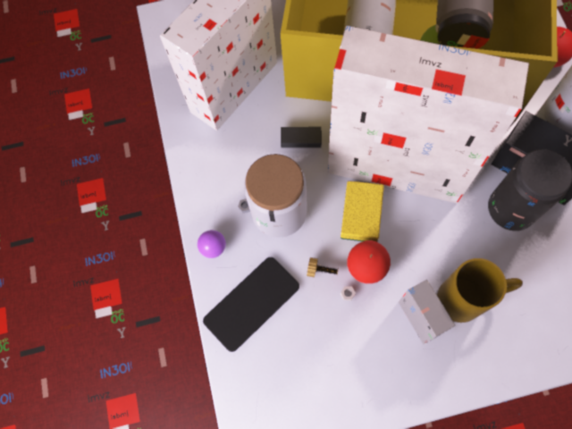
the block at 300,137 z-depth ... 924 mm
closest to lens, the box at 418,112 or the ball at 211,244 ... the box
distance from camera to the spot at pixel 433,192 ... 879 mm
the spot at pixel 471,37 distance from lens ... 850 mm
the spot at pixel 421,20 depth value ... 1005 mm
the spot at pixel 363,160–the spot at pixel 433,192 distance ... 128 mm
